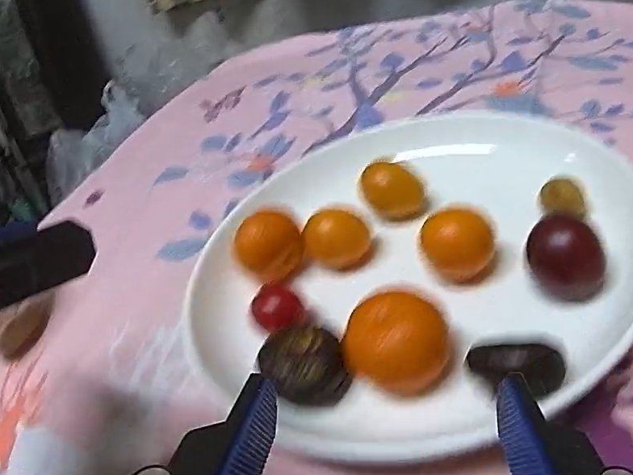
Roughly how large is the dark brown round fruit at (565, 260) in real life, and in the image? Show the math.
Real size ≈ 3.8 cm
Endpoints: (565, 216), (565, 300)
Size in pixels = 300 − 216 = 84 px
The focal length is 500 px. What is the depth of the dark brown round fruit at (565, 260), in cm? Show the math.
Distance from the camera = focal length × real size ÷ size in pixels = 500 × 3.8 ÷ 84 = 22.6 cm
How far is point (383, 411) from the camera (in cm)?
20.9
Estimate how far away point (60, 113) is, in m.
1.34
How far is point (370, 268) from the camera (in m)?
0.28
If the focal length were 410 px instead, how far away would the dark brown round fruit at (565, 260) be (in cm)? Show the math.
Distance from the camera = focal length × real size ÷ size in pixels = 410 × 3.8 ÷ 84 = 18.5 cm
